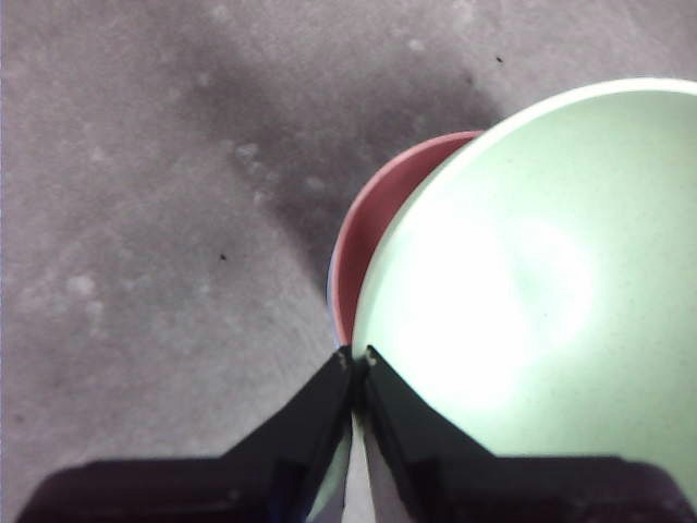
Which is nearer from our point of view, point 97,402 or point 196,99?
point 97,402

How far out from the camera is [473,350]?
0.171m

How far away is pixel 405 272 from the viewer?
0.149 meters

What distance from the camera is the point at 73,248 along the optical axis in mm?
299

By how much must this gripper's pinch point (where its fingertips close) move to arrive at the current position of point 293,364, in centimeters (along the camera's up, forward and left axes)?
(-3.5, 16.7, 3.8)

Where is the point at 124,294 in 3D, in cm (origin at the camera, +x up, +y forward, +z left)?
(-2.0, 29.8, 13.9)

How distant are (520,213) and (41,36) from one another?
318 mm

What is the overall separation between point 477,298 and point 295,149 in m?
0.184

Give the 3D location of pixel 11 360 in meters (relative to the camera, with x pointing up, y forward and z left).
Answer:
(-0.057, 0.291, 0.202)

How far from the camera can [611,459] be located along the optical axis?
2.26 inches

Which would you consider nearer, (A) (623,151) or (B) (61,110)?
(A) (623,151)

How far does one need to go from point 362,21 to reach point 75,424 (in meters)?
0.304

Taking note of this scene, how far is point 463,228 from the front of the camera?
0.511 feet

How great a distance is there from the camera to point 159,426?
0.957ft

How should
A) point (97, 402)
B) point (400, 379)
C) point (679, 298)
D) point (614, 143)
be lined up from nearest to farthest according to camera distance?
point (400, 379)
point (614, 143)
point (679, 298)
point (97, 402)

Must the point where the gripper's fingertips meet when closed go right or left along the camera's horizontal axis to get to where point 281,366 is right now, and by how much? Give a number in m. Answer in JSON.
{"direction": "left", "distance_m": 0.045}

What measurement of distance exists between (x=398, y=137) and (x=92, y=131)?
0.190m

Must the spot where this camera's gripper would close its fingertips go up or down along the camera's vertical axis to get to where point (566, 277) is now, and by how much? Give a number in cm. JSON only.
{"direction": "up", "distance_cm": 2.2}

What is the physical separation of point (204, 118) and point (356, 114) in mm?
96

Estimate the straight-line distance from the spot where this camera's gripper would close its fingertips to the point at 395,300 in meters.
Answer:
0.025

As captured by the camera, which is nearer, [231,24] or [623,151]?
[623,151]

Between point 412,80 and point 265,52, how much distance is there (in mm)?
96

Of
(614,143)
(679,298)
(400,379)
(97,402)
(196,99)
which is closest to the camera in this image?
(400,379)

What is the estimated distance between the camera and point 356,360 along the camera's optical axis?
0.121 metres

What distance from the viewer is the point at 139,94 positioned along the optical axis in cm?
31.0

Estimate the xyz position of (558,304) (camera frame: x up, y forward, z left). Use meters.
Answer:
(-0.015, 0.176, -0.071)

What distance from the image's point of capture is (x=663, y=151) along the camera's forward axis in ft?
0.467
